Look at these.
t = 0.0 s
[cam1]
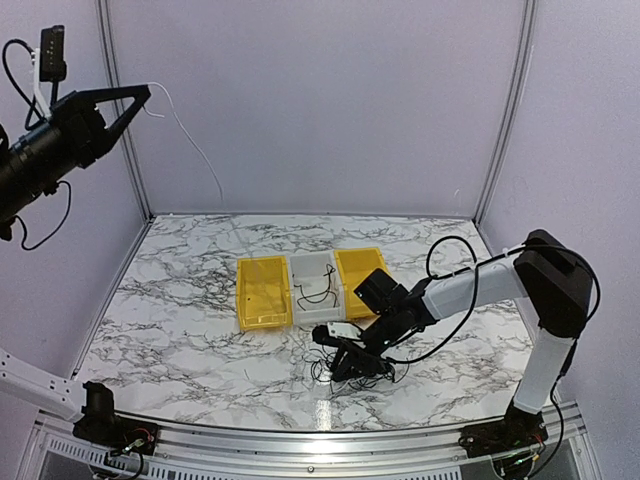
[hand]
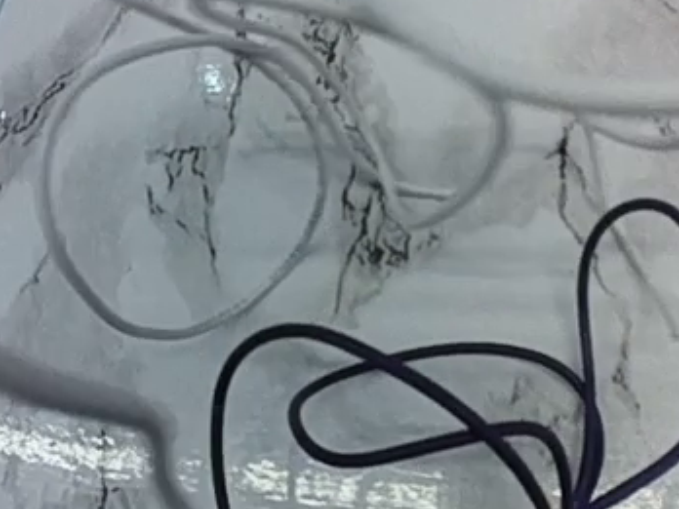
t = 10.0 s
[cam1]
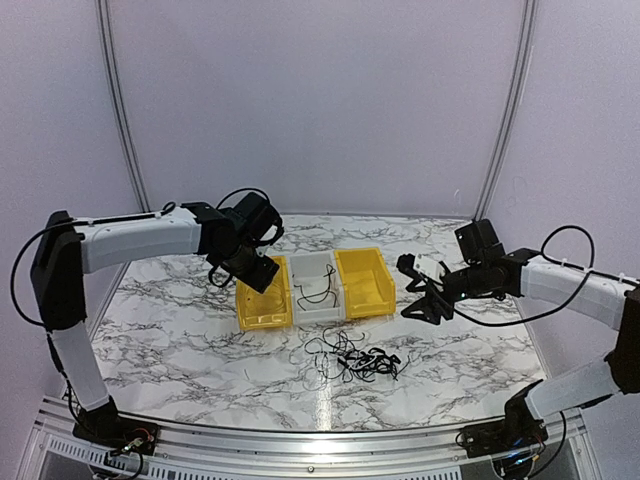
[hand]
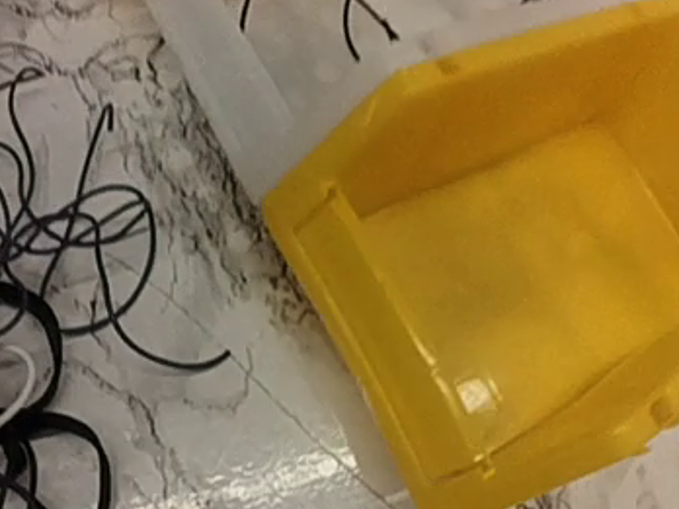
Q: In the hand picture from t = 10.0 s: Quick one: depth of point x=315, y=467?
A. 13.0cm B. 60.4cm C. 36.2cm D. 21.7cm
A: D
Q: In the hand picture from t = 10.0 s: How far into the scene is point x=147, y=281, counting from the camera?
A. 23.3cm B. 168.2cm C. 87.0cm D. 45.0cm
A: A
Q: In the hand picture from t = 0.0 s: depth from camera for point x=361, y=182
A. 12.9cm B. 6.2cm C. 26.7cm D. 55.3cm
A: A
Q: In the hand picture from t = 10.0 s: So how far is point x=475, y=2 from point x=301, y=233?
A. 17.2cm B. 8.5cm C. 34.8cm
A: A
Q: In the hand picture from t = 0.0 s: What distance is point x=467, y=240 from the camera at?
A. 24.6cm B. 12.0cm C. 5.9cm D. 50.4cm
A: B
